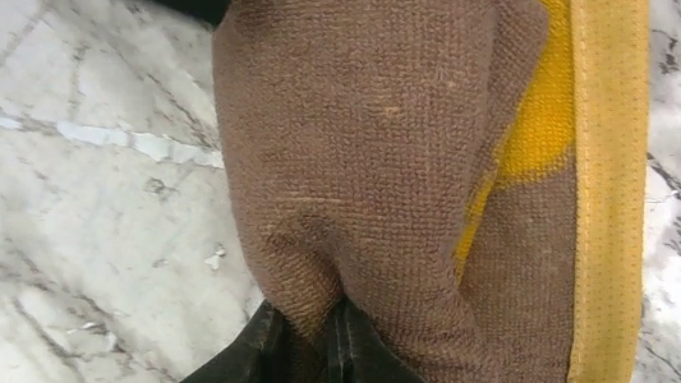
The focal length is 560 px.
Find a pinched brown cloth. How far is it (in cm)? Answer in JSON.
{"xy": [429, 54], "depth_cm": 11.2}
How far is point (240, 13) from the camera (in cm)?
11.8
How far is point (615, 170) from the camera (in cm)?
13.7
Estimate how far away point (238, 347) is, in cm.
10.5
